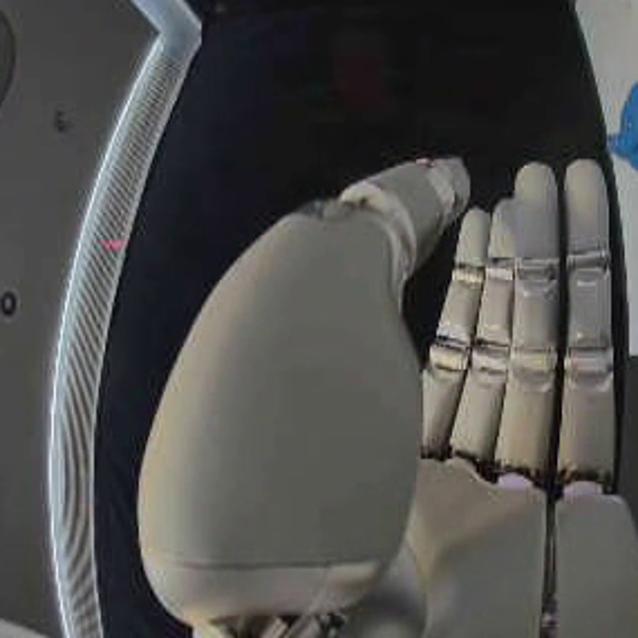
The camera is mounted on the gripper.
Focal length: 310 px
Operator: Which is farther from the spot the photo was taken from, the point at 211,1 or the point at 177,319? Format: JSON
Robot: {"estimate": "point at 211,1"}
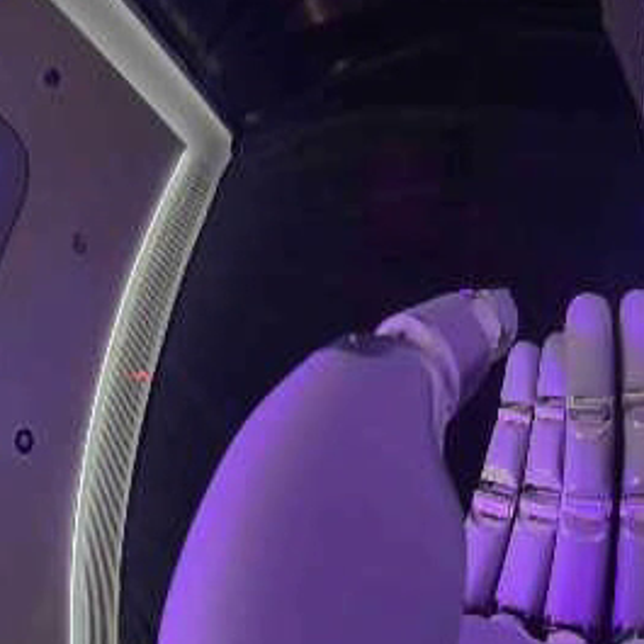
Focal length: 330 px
Operator: Which is farther from the spot the photo was taken from, the point at 268,91 or the point at 244,351? Format: JSON
Robot: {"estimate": "point at 268,91"}
